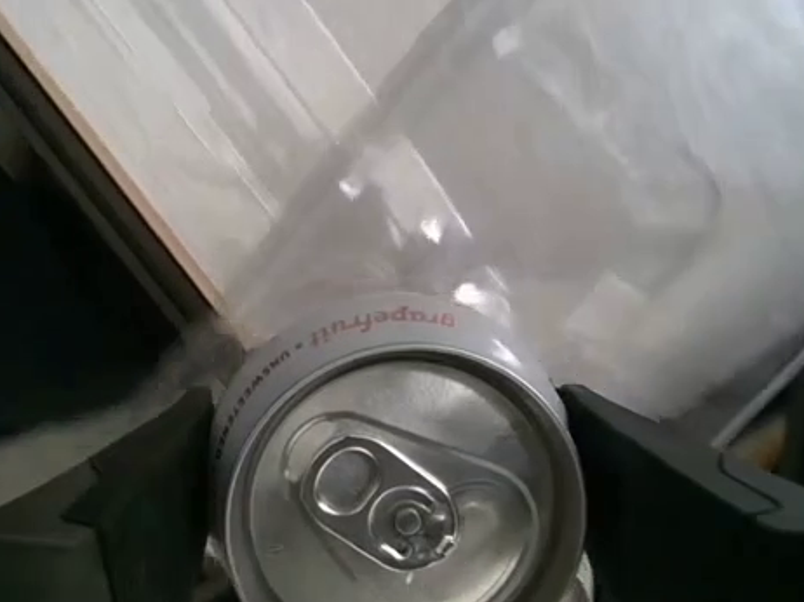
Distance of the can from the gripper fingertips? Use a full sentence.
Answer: The straight-line distance between the gripper tips and the can is 0.025 m.
